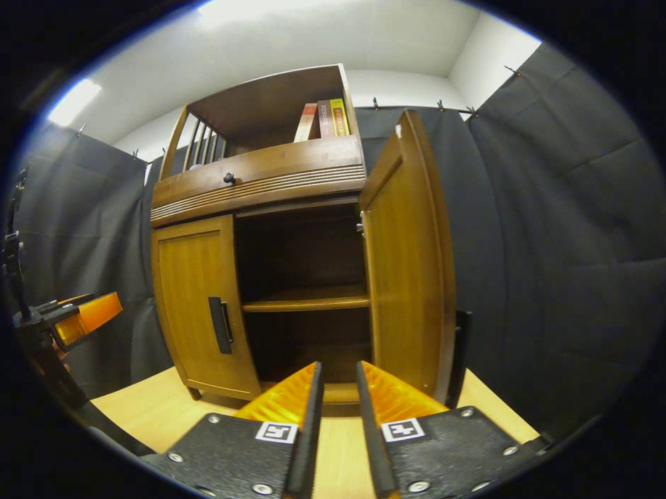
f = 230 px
Checking: how far is the bare inner shelf near 308,303 from the surface at 192,217? Use millimetres. Roughly is fine.
355
Who's farther from the camera here, the surface at 229,113 or the bare inner shelf near 308,303?
surface at 229,113
Compute the depth of the surface at 192,217 in camera coordinates. Use millimetres. Roughly is fine.
460
What's the distance to the surface at 271,401 from the camera position? Use millimetres. Roughly is fine.
85
how far away is the surface at 457,232 from the camera in this shot
Use millimetres. Roughly is fine.
876
Tell me how far into the scene the surface at 297,247 sits, measured from the camera. Use millimetres. Roughly is fine.
814
So how far away from us is the surface at 350,232 in this picture? Use millimetres. Roughly is fine.
801
